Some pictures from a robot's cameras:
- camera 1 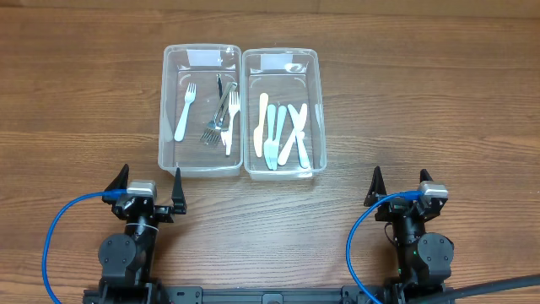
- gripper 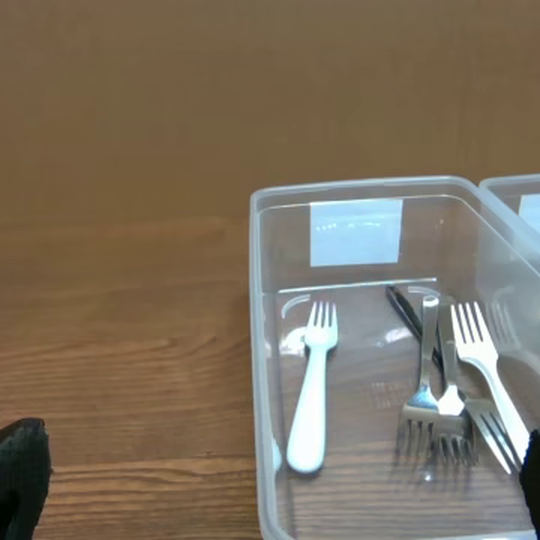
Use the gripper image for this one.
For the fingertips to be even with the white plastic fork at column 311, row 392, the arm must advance 18.8 centimetres.
